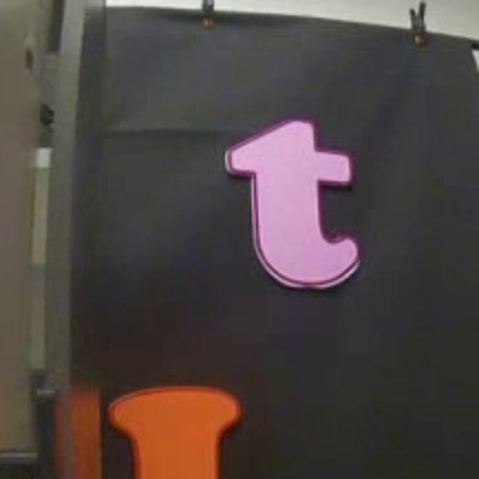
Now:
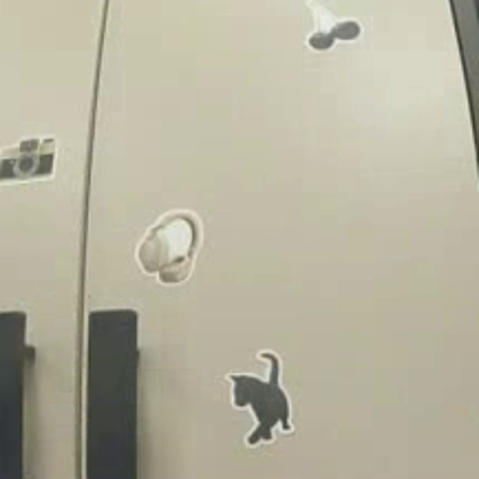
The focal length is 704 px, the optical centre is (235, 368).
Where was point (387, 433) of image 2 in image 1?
out of view
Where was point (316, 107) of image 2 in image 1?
out of view
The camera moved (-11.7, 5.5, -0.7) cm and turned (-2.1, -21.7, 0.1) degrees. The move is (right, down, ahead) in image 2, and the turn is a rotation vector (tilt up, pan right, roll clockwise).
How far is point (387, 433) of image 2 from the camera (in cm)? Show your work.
In image 1: out of view, so can't triangulate
Estimated depth ≈ 42.3 cm
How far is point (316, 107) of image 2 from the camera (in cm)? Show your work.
In image 1: out of view, so can't triangulate
Estimated depth ≈ 45.8 cm
